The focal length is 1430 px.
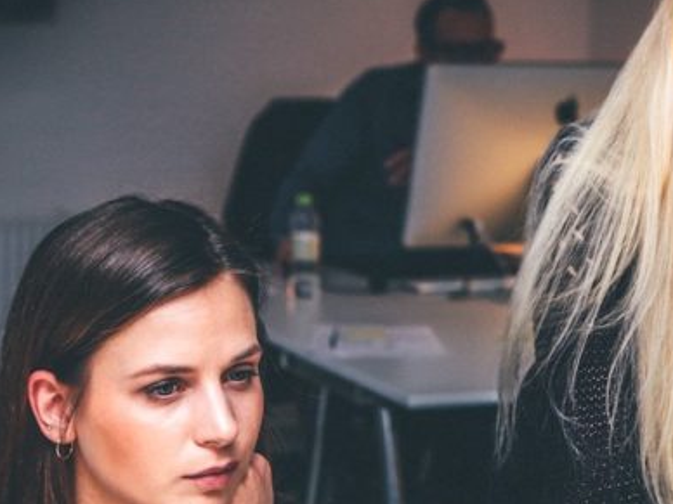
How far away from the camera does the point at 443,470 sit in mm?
3098

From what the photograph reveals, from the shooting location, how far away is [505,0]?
17.5ft

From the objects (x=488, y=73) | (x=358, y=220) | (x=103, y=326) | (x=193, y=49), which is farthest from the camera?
(x=193, y=49)

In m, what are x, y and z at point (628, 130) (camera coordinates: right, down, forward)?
(0.26, -0.11, 1.26)

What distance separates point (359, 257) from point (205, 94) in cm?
181

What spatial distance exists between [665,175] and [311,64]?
13.0 ft

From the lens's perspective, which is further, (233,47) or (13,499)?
(233,47)

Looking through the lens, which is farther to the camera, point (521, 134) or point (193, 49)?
point (193, 49)

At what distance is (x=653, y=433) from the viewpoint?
122 centimetres

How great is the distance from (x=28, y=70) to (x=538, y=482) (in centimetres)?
383

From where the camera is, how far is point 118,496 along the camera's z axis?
1.27 m

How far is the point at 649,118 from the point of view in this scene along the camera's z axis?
1.22m

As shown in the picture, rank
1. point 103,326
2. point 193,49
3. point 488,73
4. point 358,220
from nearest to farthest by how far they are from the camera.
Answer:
1. point 103,326
2. point 488,73
3. point 358,220
4. point 193,49

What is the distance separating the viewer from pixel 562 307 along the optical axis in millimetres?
1318

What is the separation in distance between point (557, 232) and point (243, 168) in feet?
9.37

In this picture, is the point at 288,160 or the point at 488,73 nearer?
the point at 488,73

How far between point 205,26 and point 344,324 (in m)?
2.41

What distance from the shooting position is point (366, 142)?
359 cm

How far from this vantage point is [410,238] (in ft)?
9.78

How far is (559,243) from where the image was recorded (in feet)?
4.33

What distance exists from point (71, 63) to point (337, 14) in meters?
0.95

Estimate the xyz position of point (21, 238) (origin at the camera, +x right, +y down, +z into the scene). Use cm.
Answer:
(-107, -5, 496)

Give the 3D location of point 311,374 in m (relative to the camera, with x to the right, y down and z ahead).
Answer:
(-0.05, 0.24, 2.77)
